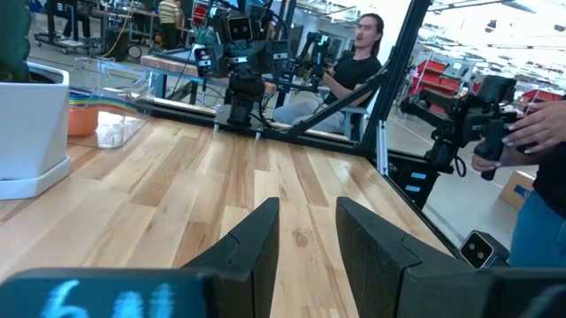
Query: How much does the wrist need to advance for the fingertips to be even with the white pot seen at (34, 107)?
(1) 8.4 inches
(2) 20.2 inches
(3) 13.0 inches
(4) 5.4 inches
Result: 1
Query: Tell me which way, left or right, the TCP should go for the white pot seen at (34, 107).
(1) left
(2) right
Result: 1
